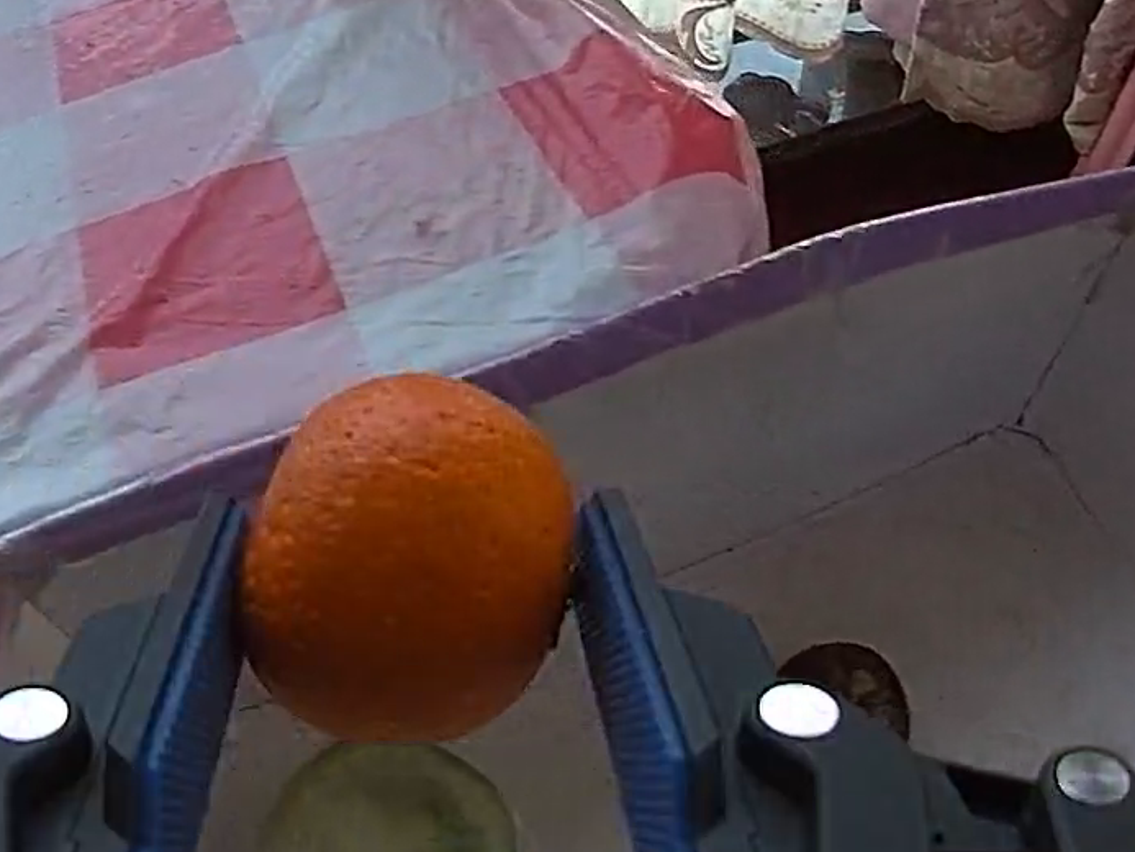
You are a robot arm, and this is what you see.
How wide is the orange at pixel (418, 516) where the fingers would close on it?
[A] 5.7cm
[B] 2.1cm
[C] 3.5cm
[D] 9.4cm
C
